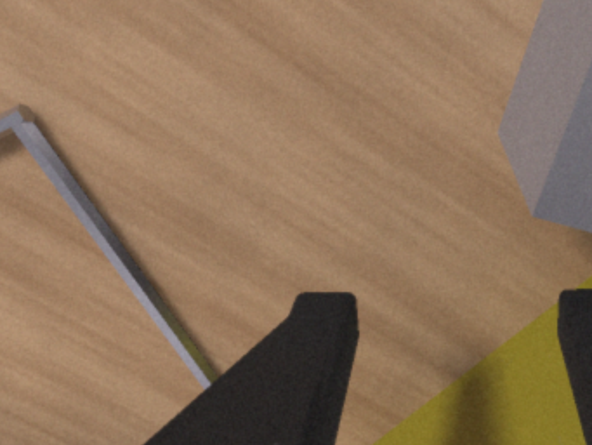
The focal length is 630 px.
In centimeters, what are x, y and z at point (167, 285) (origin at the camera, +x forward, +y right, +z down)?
(15.4, -2.7, 1.4)

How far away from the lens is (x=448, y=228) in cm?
13.6

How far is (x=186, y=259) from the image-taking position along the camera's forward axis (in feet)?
0.49

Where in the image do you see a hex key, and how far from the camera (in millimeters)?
[77, 204], 144 millimeters

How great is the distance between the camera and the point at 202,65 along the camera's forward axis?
13.0cm

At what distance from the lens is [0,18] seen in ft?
0.44

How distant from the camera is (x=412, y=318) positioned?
0.15 meters

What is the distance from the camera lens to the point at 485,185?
5.13 inches

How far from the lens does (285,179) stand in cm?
13.8

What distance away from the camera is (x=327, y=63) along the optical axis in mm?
125
